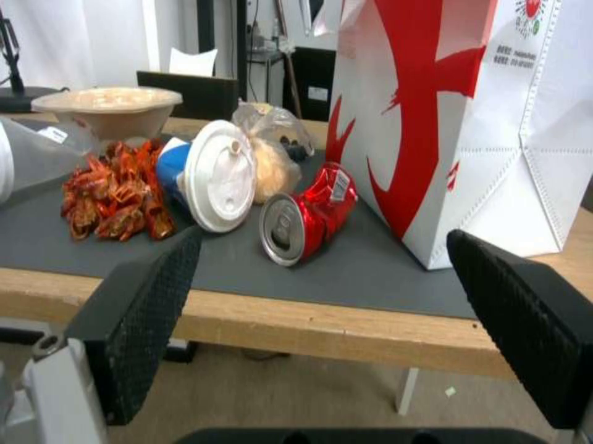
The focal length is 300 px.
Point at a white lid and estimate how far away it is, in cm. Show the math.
Position in the image: (219, 173)
Edges: (184, 176), (256, 176)
Size in the image = 256 − 184 = 72 px
Real size ≈ 8.0 cm
Distance from the camera = focal length × real size ÷ size in the image = 300 × 8.0 ÷ 72 = 33.3 cm
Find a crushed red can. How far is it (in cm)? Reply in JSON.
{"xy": [297, 222], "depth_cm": 27.7}
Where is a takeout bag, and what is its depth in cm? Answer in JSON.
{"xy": [462, 116], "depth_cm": 25.5}
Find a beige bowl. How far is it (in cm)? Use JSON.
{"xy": [118, 113], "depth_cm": 45.0}
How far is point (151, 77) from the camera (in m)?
0.723
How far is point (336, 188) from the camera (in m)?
0.354
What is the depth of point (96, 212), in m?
0.316
